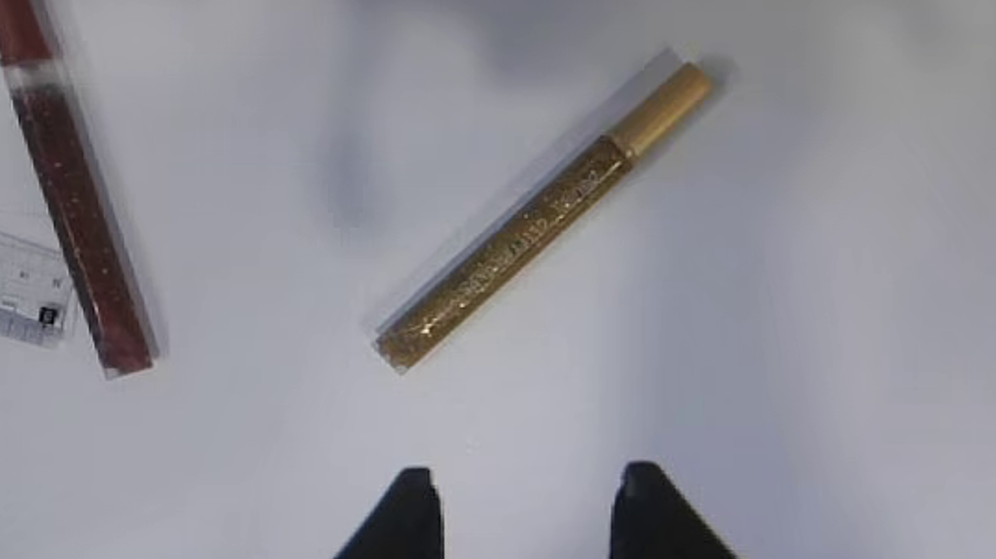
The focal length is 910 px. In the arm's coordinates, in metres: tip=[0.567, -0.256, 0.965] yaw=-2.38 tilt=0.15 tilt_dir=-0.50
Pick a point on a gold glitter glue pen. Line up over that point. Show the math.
Gold glitter glue pen: pixel (602, 165)
Going straight down, the gripper lands at: (535, 236)
Gap right in the image ≈ 0.020 m
Gap up in the image ≈ 0.022 m
Image right, in the arm's axes = (cos(yaw), sin(yaw)) = (cos(-2.38), sin(-2.38)) = (-0.724, -0.690)
Image up, in the arm's axes = (-sin(yaw), cos(yaw)) = (0.690, -0.724)
Move = gap right × image right + gap up × image up = 0.020 × (-0.724, -0.690) + 0.022 × (0.690, -0.724) = (0.001, -0.030) m
New position = tip + move = (0.567, -0.256) + (0.001, -0.030) = (0.568, -0.286) m
Length of the move = √(0.001² + (-0.030)²) = 0.030 m
Lined up to begin with (within 0.02 m)? 0.030 ≥ 0.02, so no
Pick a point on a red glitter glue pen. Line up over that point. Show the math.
Red glitter glue pen: pixel (34, 73)
Going straight down, the gripper lands at: (535, 236)
Gap right in the image ≈ -0.151 m
Gap up in the image ≈ 0.047 m
Image right, in the arm's axes = (cos(yaw), sin(yaw)) = (cos(-2.38), sin(-2.38)) = (-0.724, -0.690)
Image up, in the arm's axes = (-sin(yaw), cos(yaw)) = (0.690, -0.724)
Move = gap right × image right + gap up × image up = -0.151 × (-0.724, -0.690) + 0.047 × (0.690, -0.724) = (0.142, 0.070) m
New position = tip + move = (0.567, -0.256) + (0.142, 0.070) = (0.709, -0.186) m
Length of the move = √(0.142² + 0.070²) = 0.158 m
Lined up to begin with (within 0.02 m)? 0.158 ≥ 0.02, so no
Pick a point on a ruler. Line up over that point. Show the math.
Ruler: pixel (4, 285)
Going straight down, the gripper lands at: (535, 236)
Gap right in the image ≈ -0.169 m
Gap up in the image ≈ -0.020 m
Image right, in the arm's axes = (cos(yaw), sin(yaw)) = (cos(-2.38), sin(-2.38)) = (-0.724, -0.690)
Image up, in the arm's axes = (-sin(yaw), cos(yaw)) = (0.690, -0.724)
Move = gap right × image right + gap up × image up = -0.169 × (-0.724, -0.690) + (-0.020) × (0.690, -0.724) = (0.109, 0.131) m
New position = tip + move = (0.567, -0.256) + (0.109, 0.131) = (0.676, -0.125) m
Length of the move = √(0.109² + 0.131²) = 0.170 m
Lined up to begin with (within 0.02 m)? 0.170 ≥ 0.02, so no
